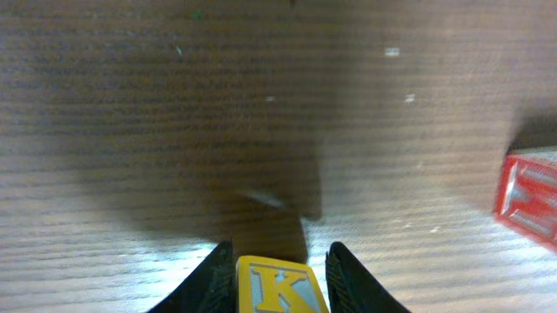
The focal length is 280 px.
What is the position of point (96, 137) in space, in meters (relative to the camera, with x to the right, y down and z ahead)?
(-0.057, -0.006, 0.087)

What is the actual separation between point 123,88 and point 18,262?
0.07 m

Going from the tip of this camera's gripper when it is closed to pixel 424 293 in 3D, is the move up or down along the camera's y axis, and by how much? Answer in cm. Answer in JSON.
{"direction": "down", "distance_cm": 2.9}

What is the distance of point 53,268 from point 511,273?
19.5 cm

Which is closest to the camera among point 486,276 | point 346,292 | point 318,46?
point 346,292

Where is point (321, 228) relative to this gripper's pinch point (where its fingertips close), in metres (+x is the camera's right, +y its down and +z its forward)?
(0.017, -0.006, 0.015)

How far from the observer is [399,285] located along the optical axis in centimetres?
12.5

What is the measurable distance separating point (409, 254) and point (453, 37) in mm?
87

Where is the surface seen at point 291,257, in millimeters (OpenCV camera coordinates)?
(4, 40, 111)

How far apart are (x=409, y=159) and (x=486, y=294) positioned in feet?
0.29

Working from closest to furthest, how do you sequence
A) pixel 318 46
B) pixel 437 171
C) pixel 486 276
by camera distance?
pixel 318 46 → pixel 437 171 → pixel 486 276

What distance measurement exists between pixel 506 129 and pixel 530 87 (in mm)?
18

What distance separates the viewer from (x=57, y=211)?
0.09 m

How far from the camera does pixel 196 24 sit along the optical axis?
0.08 meters

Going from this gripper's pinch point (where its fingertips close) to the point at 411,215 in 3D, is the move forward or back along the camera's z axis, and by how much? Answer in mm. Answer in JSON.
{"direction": "forward", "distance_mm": 21}

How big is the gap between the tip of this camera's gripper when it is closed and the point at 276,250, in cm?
1.4

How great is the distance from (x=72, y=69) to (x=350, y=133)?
89mm

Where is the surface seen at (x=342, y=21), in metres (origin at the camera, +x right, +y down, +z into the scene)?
(0.020, -0.044, 0.091)

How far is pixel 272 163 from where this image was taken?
99 mm

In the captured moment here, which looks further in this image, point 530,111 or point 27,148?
point 530,111

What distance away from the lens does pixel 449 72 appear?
0.10 meters

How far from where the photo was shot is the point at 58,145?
86 millimetres

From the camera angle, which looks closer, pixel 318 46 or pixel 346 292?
pixel 346 292

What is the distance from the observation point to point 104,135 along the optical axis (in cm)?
8.7

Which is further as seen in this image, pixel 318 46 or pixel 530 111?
pixel 530 111

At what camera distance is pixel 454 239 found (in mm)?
124

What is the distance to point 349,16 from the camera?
0.297 ft
